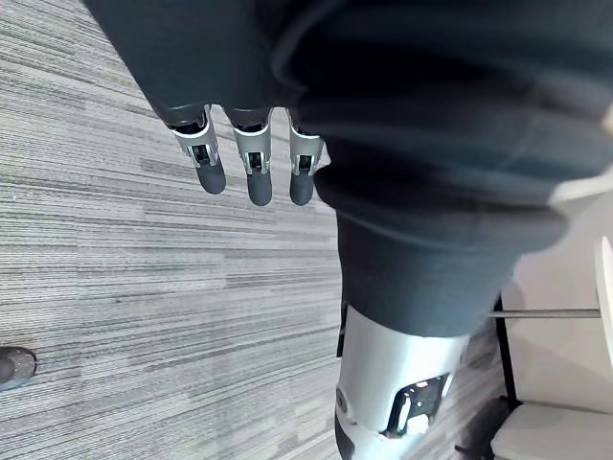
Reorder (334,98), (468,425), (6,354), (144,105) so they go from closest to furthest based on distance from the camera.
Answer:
(334,98), (6,354), (144,105), (468,425)

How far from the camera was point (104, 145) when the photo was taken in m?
0.546

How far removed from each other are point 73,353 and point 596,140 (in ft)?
2.169

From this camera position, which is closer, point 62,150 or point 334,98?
point 334,98

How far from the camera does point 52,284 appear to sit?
48.0 centimetres

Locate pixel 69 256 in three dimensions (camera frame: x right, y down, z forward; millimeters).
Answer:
(-418, 29, 498)

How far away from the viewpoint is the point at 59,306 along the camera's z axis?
0.482m

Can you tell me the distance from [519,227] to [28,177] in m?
0.664

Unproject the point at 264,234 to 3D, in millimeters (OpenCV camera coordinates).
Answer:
(-126, -13, 754)

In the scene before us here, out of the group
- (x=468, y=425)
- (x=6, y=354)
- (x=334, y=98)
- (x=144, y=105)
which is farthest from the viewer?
(x=468, y=425)

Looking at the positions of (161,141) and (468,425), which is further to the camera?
(468,425)

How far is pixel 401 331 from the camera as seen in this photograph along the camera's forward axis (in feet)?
0.247

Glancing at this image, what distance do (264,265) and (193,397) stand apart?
318 millimetres

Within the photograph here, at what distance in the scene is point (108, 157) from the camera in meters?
0.549

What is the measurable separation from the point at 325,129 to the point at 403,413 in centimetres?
8.4

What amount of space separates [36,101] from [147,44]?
24.81 inches

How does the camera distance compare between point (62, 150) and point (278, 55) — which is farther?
point (62, 150)

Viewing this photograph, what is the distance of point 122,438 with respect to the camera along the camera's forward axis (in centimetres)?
51.1

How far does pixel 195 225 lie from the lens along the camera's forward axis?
0.642 metres

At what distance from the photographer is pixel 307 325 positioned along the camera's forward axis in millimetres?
804

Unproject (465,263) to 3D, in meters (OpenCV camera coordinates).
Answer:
(0.034, 0.005, 0.064)

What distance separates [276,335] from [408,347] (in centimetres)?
70.7

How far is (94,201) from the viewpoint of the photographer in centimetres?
52.8
